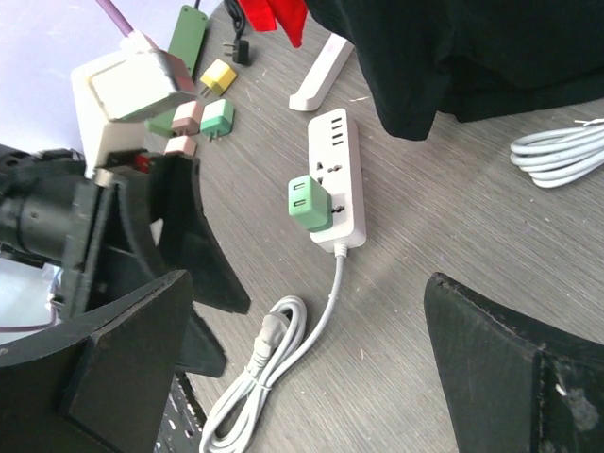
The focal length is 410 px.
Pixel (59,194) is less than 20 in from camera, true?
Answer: Yep
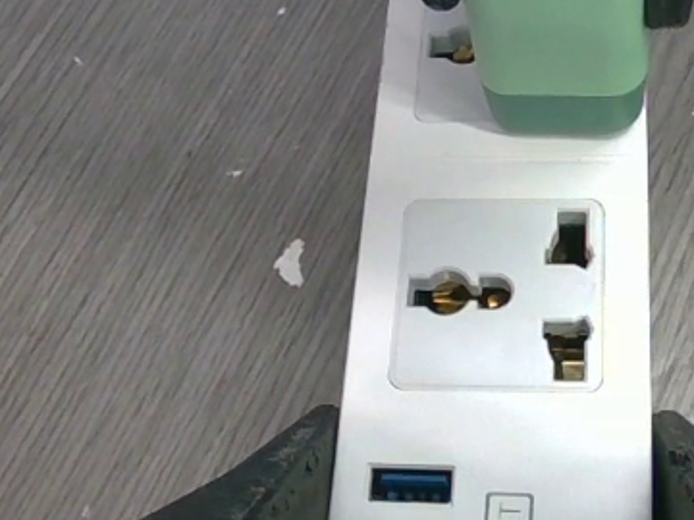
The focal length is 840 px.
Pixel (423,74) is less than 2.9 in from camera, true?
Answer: Nope
